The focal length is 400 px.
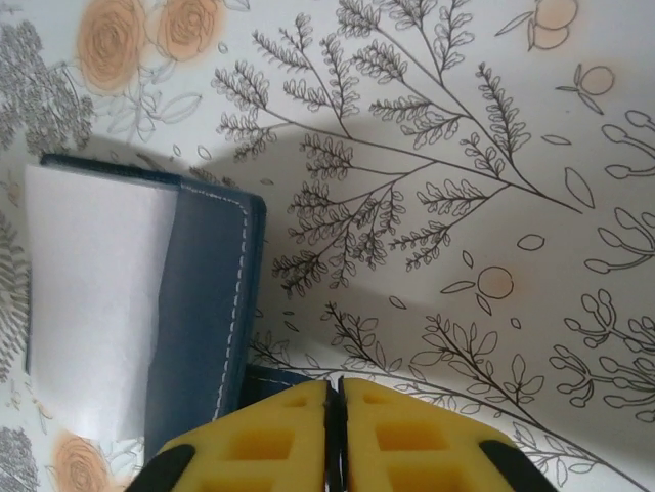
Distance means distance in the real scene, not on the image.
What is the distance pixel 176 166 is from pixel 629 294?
0.484ft

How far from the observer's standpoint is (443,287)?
0.113 metres

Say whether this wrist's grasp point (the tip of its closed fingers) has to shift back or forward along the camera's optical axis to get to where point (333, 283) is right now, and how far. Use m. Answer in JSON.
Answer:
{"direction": "forward", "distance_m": 0.033}

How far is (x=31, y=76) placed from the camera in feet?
0.603

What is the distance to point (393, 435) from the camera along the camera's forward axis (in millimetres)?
71

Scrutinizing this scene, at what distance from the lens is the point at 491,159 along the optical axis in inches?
4.17

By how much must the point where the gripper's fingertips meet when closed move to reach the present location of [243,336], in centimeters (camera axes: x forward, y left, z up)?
(-0.4, 2.1, 1.5)

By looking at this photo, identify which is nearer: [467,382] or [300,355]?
[467,382]

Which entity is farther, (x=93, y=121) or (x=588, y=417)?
(x=93, y=121)

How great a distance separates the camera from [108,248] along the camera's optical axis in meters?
0.138

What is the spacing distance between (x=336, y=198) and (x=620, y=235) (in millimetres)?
75

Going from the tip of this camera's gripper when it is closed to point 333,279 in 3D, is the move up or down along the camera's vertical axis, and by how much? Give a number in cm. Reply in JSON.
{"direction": "up", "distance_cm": 2.5}

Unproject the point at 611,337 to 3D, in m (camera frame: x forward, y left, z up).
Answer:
(0.097, -0.069, -0.023)

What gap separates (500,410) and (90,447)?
0.178 m

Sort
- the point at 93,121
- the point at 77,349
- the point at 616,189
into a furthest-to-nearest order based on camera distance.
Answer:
the point at 93,121 → the point at 77,349 → the point at 616,189

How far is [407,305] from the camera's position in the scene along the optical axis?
0.117 metres

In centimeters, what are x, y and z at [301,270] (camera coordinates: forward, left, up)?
(13.1, 1.0, -0.8)

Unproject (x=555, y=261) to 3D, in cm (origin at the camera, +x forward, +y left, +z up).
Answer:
(10.1, -5.7, -0.4)

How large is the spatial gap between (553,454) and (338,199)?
0.091 meters

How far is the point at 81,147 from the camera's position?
0.172 m

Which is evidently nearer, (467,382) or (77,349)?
(467,382)

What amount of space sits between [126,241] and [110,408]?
62 millimetres

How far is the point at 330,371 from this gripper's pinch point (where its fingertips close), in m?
0.036

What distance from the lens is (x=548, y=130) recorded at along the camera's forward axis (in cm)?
10.0

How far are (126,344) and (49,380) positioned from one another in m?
0.043

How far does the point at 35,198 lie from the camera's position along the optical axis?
0.152 metres

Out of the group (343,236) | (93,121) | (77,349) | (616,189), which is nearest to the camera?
(616,189)
